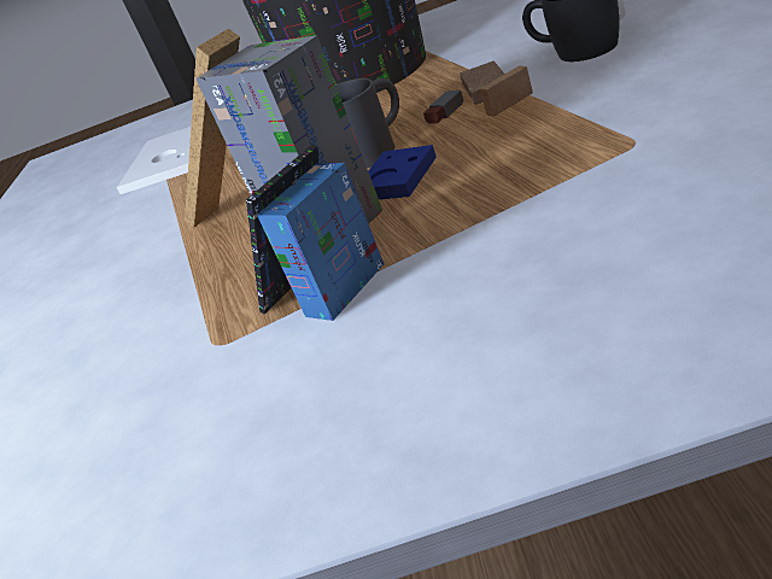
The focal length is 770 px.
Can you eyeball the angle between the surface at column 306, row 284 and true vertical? 0 degrees.
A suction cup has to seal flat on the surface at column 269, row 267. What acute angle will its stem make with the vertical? 66 degrees.
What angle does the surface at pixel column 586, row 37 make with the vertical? 7 degrees.
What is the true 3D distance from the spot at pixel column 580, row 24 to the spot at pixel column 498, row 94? 13 centimeters.
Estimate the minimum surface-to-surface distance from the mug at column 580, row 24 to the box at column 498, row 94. 7 centimeters.
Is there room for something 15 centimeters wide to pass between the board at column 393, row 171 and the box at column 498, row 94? No.
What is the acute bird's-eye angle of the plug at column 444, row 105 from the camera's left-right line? 54 degrees.
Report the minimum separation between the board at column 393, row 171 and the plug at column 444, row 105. 8 centimeters.
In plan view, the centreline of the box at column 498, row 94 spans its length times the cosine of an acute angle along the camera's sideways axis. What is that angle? 34 degrees.
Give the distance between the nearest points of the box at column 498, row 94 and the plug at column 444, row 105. 5 centimeters.
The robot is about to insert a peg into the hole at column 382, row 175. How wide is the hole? 3 centimeters.
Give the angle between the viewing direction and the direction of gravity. 59 degrees.
